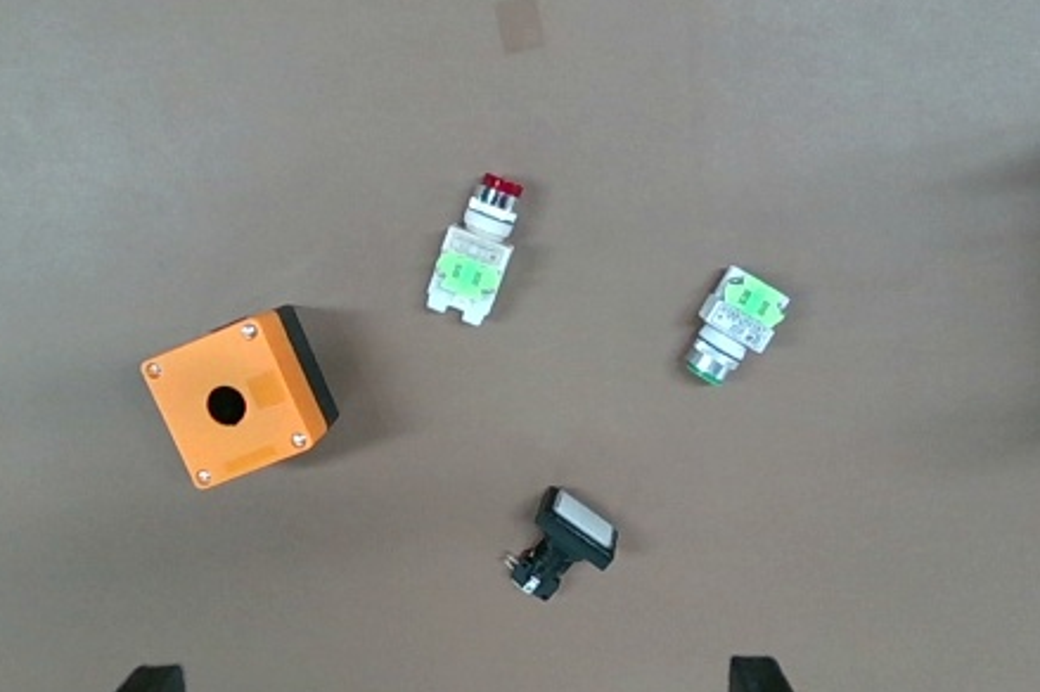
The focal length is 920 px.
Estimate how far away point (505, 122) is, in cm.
52.1
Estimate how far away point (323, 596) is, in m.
0.574
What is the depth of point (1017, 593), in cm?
55.5
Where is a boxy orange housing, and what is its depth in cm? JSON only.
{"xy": [242, 394], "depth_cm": 48.9}
